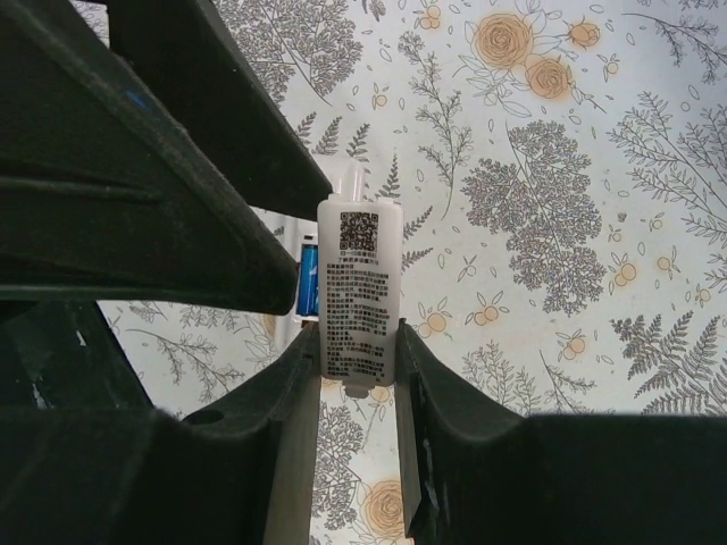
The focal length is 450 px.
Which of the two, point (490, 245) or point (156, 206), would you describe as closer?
point (156, 206)

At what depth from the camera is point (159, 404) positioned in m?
0.305

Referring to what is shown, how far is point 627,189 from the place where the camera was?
29.7 centimetres

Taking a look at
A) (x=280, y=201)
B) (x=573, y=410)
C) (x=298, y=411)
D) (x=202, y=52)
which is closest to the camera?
(x=298, y=411)

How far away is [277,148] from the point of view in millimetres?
144

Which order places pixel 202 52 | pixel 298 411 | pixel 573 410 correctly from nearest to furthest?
pixel 298 411
pixel 202 52
pixel 573 410

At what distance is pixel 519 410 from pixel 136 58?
0.283 metres

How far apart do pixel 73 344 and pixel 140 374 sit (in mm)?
55

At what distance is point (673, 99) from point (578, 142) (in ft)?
0.230

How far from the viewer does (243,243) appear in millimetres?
93

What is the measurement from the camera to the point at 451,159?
30.2cm

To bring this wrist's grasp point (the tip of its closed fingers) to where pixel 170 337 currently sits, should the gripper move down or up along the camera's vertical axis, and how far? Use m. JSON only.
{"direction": "down", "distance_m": 0.022}

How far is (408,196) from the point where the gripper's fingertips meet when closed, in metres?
0.173

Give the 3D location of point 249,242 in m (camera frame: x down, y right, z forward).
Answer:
(-0.007, -0.024, 0.093)

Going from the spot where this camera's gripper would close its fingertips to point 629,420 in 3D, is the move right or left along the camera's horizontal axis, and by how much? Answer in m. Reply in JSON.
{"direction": "right", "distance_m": 0.022}

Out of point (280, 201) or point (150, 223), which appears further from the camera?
point (280, 201)

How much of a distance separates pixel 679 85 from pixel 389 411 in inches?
11.61

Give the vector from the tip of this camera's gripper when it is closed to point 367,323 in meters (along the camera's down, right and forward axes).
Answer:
(-0.006, 0.002, -0.019)

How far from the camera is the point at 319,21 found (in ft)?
1.014

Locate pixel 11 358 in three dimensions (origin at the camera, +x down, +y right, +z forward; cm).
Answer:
(5.7, -24.8, 31.0)

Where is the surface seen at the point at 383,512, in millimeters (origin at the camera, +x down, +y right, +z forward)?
(157, 13, 297)

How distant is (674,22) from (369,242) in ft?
1.043

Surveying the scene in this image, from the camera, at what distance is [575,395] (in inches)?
11.59

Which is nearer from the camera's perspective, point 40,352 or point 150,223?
point 150,223

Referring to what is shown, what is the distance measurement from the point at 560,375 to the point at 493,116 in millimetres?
180

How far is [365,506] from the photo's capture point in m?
0.297

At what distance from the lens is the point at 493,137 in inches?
11.88
